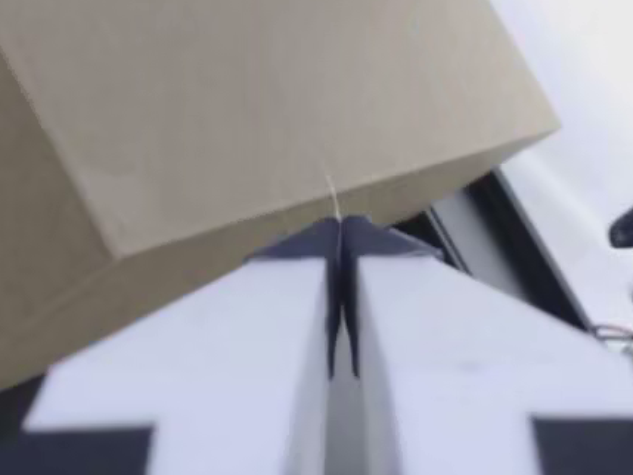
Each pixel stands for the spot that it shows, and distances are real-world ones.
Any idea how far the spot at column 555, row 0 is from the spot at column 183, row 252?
About 58 centimetres, straight-line.

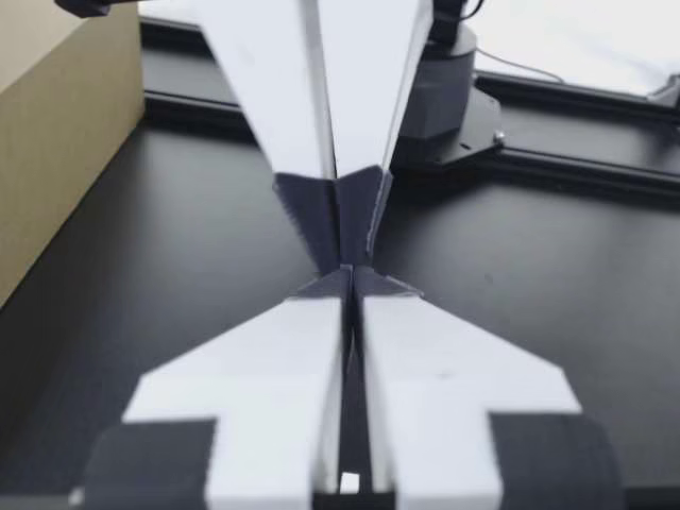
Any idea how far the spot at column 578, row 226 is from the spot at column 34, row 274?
About 41 centimetres, straight-line.

